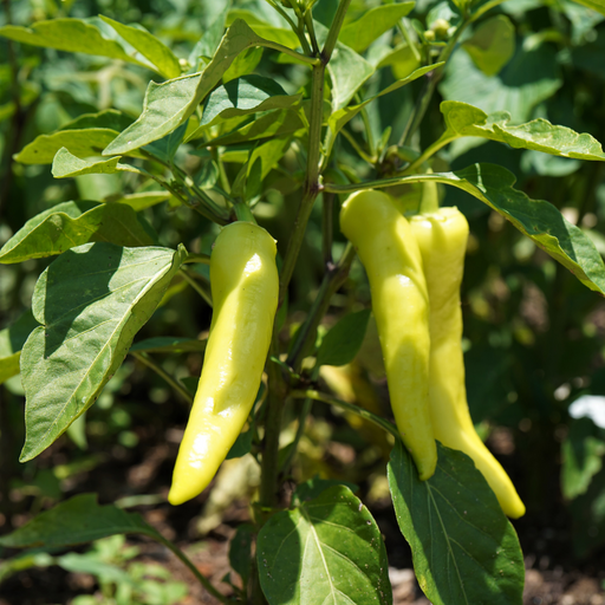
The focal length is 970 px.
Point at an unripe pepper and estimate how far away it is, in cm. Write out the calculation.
Location: (448, 347)
Edges: (429, 213), (509, 515)
Apparent span = sqrt((509 - 429)^2 + (515 - 213)^2) = 312 px
True span: about 14.7 cm
Distance = focal length * true span / apparent span = 970 * 14.7 / 312 = 45.7 cm
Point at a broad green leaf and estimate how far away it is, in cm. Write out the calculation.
Location: (86, 330)
Edges: (23, 460), (124, 207)
Apparent span = sqrt((124 - 23)^2 + (460 - 207)^2) = 272 px
True span: about 10.9 cm
Distance = focal length * true span / apparent span = 970 * 10.9 / 272 = 38.9 cm
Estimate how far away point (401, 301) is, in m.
0.423
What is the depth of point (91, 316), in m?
0.389
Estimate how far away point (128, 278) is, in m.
0.401
